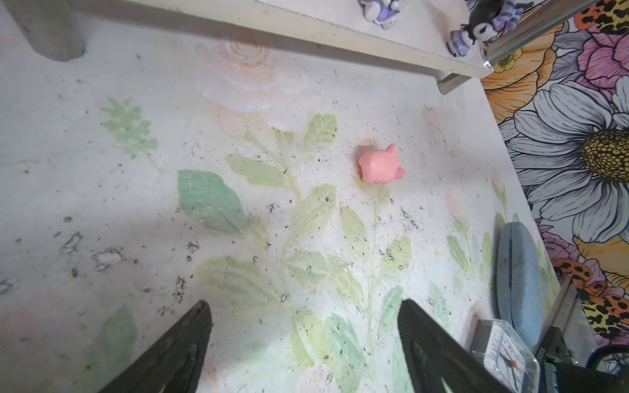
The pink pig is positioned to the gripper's right.
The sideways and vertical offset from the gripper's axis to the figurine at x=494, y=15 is 18.4 cm right and 13.2 cm up.
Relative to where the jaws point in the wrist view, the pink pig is 1.8 cm up.
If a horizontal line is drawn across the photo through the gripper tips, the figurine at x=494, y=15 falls above it.
